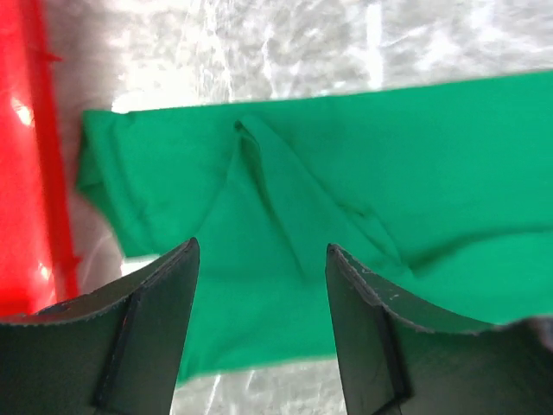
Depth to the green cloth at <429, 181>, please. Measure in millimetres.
302
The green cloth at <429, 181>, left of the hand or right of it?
right
